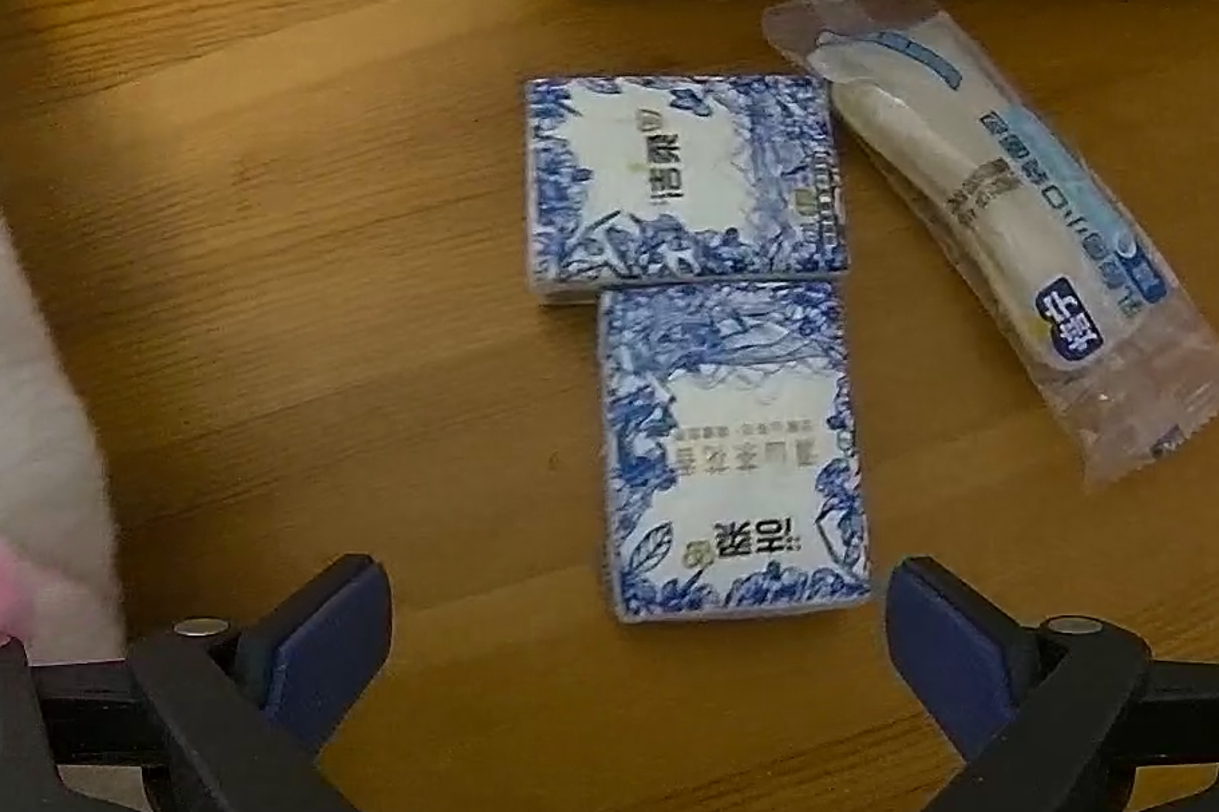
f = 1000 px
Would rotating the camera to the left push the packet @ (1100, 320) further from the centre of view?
yes
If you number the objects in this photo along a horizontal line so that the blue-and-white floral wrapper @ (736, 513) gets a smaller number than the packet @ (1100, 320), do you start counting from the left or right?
left
